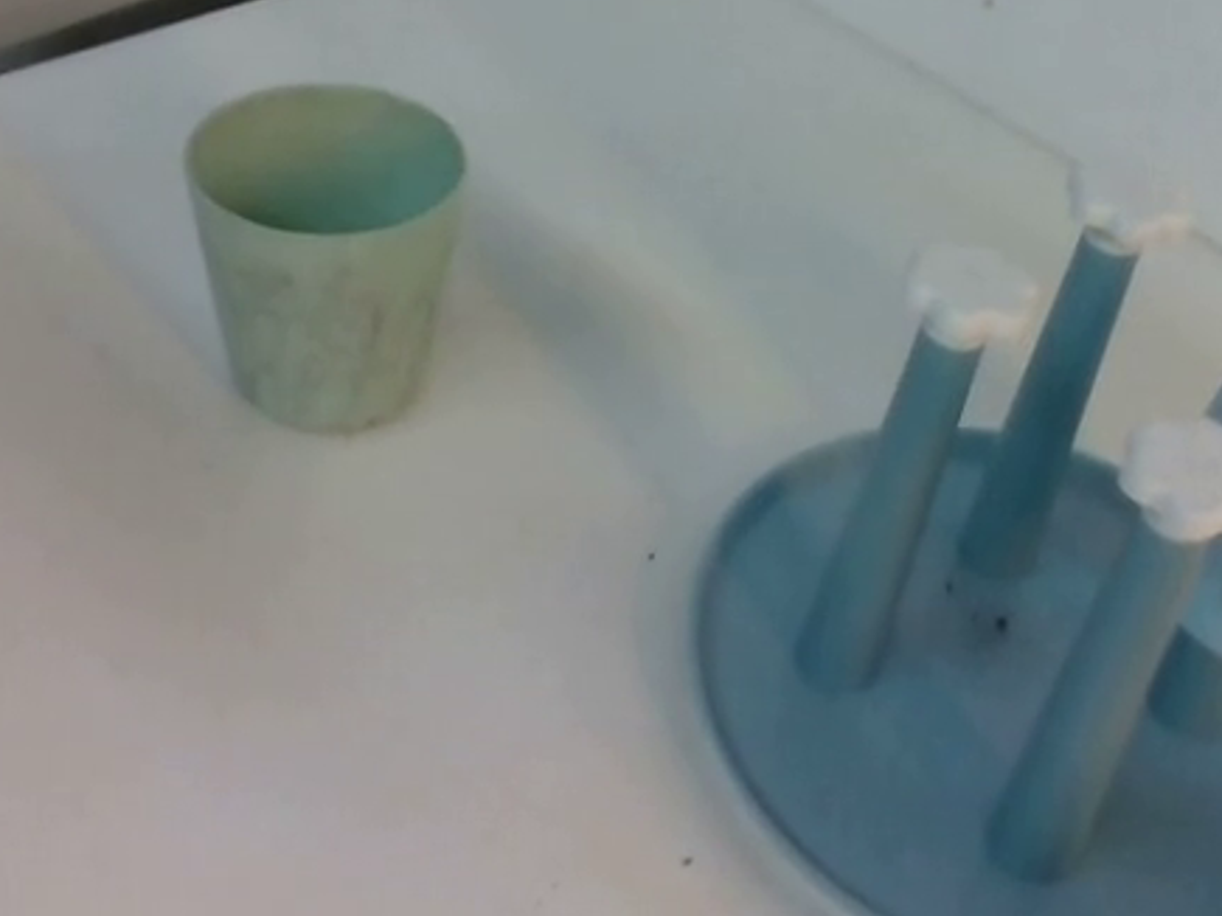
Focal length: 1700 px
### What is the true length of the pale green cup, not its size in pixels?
104 mm

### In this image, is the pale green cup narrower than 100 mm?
yes

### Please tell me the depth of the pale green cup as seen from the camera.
522 mm

